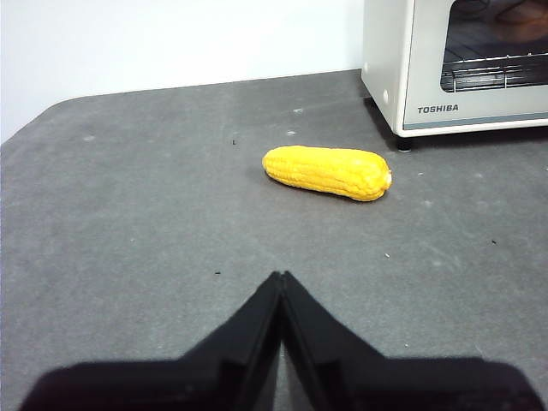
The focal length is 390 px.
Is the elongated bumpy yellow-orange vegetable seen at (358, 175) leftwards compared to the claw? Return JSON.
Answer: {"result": false}
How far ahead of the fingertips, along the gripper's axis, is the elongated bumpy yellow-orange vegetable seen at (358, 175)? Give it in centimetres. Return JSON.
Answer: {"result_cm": 22.6}
